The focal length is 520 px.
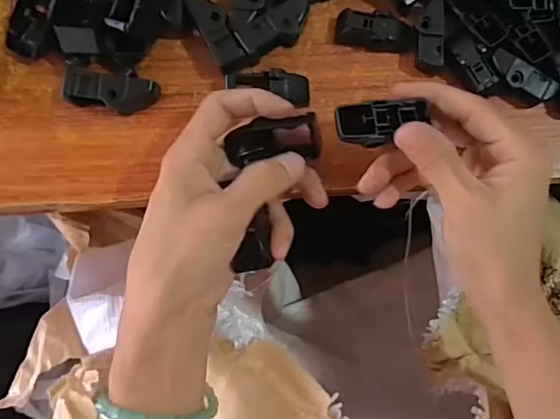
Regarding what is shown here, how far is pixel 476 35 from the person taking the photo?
0.30 m

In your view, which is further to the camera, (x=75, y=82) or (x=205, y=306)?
(x=75, y=82)

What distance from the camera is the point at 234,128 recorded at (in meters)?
0.28

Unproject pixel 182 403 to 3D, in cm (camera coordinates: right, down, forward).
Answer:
(-4.8, 9.9, 28.3)

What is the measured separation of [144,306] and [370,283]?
375 mm

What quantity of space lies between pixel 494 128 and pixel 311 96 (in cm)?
12.1

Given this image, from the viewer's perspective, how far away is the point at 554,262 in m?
0.41

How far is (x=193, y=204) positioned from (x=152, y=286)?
4.1cm

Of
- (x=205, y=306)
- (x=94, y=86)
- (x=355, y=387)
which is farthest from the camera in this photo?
(x=355, y=387)

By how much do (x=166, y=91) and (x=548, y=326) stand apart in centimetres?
24.9

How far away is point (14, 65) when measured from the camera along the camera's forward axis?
1.071 feet

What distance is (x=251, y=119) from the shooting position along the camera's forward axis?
28.1 centimetres

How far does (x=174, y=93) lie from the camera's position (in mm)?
322

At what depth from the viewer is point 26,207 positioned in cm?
32.2

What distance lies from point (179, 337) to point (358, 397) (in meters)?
0.24

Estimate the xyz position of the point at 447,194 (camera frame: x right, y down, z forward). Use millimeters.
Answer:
(80, -7, 239)

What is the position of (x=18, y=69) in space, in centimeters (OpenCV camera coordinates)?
(-15.2, -8.3, 32.6)

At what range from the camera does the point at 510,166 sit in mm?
234

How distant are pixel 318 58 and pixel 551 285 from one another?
0.27 metres

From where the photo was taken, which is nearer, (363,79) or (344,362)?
(363,79)

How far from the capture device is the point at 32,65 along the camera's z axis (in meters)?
0.33

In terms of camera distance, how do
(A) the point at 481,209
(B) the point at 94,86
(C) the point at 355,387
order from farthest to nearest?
(C) the point at 355,387, (B) the point at 94,86, (A) the point at 481,209

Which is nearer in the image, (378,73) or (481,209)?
(481,209)
